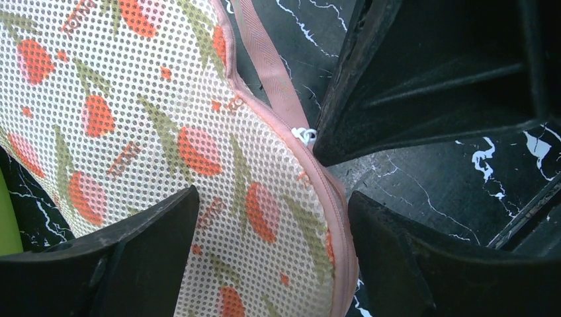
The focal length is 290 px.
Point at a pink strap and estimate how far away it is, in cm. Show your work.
Location: (275, 82)
Endpoints: (256, 70), (280, 59)
Size in the image = sqrt((280 - 256)**2 + (70 - 59)**2) = 26 px
True size ~ 1.9 cm
Distance from the camera = focal length * true size / size in the image = 290 * 1.9 / 26 = 21.2 cm
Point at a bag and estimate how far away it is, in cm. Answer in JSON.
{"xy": [135, 120], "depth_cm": 14.6}
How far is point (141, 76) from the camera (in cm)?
14.4
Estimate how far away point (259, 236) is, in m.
0.141
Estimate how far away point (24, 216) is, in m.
0.210
